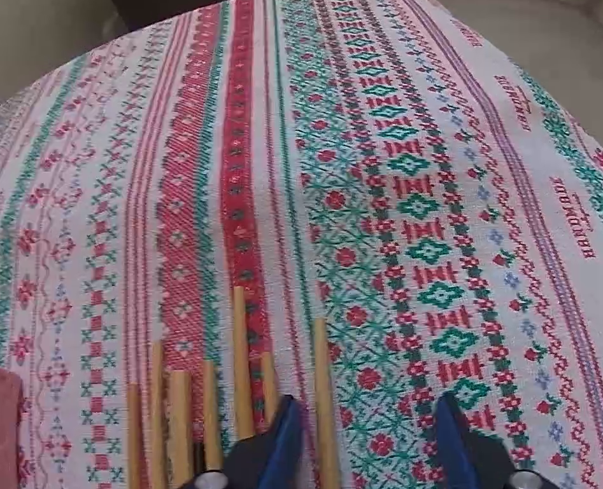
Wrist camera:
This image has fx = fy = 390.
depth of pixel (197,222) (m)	0.156
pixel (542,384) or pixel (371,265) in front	pixel (542,384)
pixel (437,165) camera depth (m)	0.151
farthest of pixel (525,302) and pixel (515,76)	pixel (515,76)
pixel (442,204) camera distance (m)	0.146
